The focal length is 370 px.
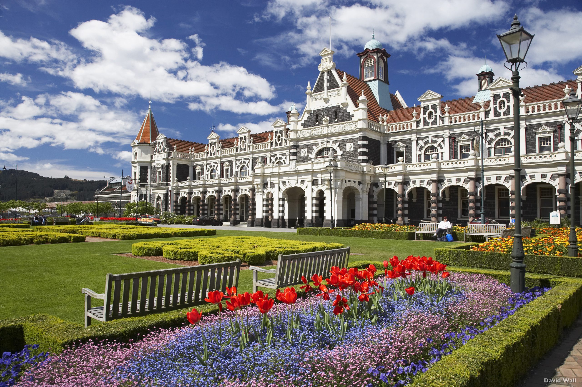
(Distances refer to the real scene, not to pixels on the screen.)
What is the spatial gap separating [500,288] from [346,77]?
3418cm

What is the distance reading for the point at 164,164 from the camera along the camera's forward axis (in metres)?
57.1

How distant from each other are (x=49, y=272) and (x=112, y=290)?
3279mm

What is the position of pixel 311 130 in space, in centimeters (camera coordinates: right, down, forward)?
(219, -660, 3947)

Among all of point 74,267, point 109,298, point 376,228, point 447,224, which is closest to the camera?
point 109,298

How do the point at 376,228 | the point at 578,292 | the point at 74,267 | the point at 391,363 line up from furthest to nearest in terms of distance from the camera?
the point at 376,228
the point at 74,267
the point at 578,292
the point at 391,363

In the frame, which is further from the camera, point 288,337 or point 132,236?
point 132,236

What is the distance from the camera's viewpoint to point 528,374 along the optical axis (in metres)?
4.94

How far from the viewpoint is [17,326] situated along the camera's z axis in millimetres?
4816

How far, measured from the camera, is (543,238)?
13.3 meters

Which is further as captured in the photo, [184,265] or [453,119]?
[453,119]

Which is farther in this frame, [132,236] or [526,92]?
[526,92]

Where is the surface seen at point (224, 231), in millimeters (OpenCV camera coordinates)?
(-5583, 3180, 31641)

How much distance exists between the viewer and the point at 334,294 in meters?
6.42

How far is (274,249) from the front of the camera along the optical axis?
1322 cm

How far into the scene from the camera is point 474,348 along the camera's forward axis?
4238 mm

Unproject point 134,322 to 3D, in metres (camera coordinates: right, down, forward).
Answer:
(-2.11, 1.75, 5.06)

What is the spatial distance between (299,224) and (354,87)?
1537 centimetres

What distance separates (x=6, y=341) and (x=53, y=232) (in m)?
20.3

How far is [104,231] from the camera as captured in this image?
78.9ft

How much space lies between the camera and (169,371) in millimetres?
3748

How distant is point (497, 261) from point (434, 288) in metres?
5.94

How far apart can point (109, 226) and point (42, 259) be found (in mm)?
15202
